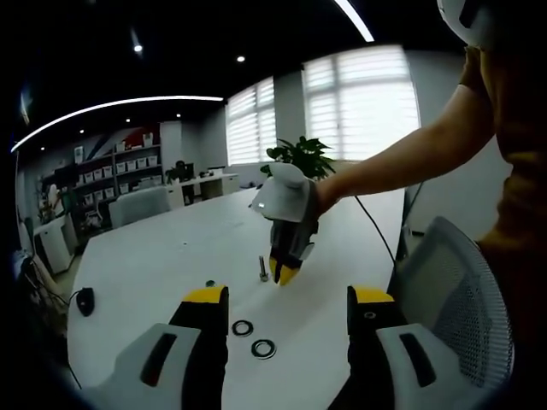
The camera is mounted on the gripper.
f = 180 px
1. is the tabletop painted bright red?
no, the tabletop is white.
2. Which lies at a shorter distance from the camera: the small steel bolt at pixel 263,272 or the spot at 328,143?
the small steel bolt at pixel 263,272
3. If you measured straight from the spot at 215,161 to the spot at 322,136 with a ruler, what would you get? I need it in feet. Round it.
about 11 ft
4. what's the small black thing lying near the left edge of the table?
a computer mouse
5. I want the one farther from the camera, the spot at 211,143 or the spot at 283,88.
the spot at 211,143
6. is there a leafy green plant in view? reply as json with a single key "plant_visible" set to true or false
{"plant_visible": true}
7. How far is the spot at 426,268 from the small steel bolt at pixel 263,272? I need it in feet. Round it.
about 1 ft
